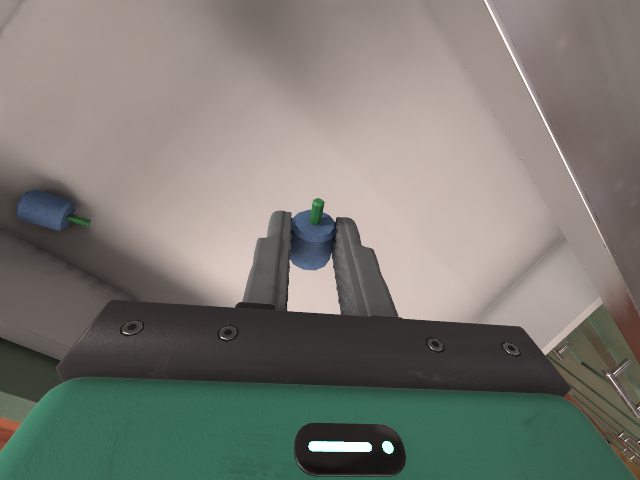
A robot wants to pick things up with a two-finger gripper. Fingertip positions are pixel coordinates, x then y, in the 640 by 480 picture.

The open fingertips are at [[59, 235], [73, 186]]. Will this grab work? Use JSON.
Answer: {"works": true}

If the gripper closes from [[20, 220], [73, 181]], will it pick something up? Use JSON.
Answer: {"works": true}

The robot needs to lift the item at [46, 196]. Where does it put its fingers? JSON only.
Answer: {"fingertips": [[46, 229], [68, 185]]}

